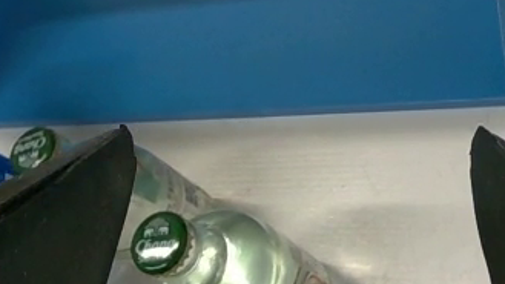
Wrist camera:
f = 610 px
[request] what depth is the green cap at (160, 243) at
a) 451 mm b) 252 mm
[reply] b) 252 mm
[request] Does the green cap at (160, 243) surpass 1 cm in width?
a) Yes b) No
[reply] a) Yes
